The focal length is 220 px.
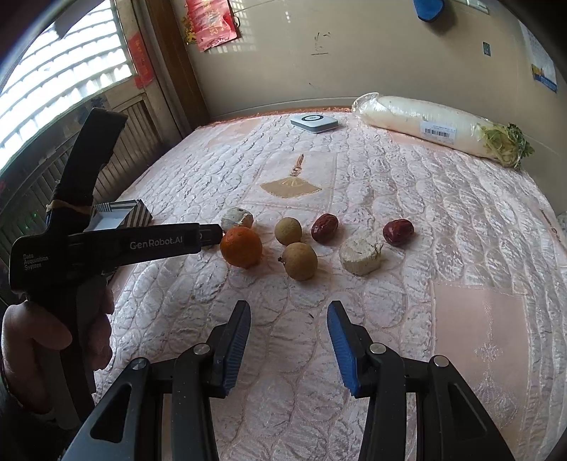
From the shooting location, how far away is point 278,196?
0.783 ft

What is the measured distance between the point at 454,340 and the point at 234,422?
15.4 centimetres

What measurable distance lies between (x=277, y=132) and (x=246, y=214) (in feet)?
0.894

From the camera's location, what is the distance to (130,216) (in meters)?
0.233

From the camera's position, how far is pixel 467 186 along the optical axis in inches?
7.57

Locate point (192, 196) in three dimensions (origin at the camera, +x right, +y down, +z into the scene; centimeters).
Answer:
(-12.8, -7.7, 28.0)

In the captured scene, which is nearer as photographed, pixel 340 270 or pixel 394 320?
pixel 394 320

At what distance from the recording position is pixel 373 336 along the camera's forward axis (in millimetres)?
125

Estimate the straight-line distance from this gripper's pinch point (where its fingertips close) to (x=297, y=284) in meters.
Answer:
0.037

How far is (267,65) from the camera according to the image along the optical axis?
51.7 cm

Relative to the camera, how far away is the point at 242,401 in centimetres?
11.4

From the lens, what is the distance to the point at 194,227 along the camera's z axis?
13.5 cm

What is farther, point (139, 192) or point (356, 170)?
point (139, 192)

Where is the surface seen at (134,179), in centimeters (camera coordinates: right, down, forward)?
(-46.3, -22.4, 52.8)

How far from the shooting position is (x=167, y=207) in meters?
0.284

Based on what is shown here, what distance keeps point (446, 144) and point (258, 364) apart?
1.267 feet

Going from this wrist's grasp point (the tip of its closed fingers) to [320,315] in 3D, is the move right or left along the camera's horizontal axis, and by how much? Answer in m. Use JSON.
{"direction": "right", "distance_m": 0.023}

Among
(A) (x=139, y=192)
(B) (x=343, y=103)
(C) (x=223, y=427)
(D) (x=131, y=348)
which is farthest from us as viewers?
(B) (x=343, y=103)

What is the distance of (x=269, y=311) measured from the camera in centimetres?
15.3

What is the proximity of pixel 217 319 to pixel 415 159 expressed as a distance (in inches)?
11.99

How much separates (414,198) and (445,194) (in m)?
0.045

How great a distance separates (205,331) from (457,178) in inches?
12.81

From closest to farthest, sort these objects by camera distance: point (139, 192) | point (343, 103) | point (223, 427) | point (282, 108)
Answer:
1. point (223, 427)
2. point (139, 192)
3. point (343, 103)
4. point (282, 108)

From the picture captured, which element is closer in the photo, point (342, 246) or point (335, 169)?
point (342, 246)

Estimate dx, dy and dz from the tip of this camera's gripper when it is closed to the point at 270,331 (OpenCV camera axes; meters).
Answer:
(-0.011, 0.018, 0.014)

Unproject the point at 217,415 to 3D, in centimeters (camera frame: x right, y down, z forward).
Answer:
(-4.4, 10.7, 10.9)

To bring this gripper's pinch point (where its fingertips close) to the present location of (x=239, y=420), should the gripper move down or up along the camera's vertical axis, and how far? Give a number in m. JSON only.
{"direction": "down", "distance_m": 0.069}
